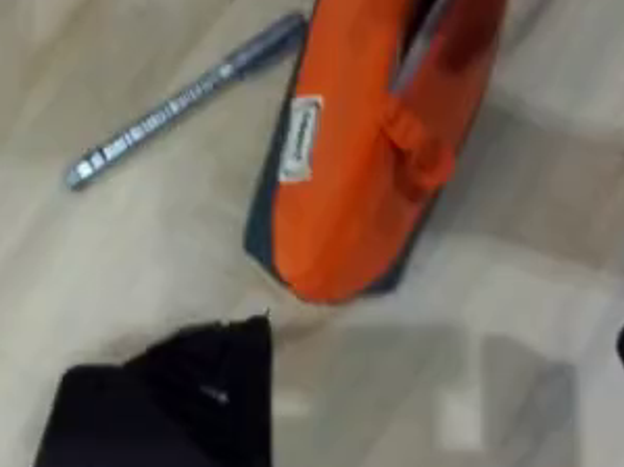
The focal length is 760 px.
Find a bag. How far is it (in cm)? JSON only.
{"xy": [395, 107], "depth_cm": 27.7}
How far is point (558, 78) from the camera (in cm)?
38.0
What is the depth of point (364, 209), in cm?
29.0
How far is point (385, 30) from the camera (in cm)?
28.1
